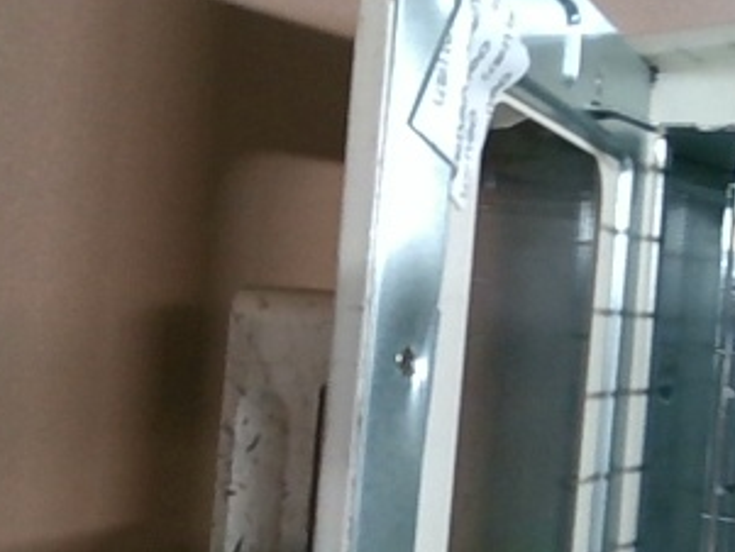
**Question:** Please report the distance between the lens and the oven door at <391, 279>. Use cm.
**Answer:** 13.4 centimeters

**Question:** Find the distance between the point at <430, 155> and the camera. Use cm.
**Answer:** 14.1 centimeters

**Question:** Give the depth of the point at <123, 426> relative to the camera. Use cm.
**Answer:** 20.6 centimeters

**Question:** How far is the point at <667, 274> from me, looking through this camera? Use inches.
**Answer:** 11.6 inches

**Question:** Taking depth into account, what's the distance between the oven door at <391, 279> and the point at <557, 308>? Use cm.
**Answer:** 14.7 centimeters

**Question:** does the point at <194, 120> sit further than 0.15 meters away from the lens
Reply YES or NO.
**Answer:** YES

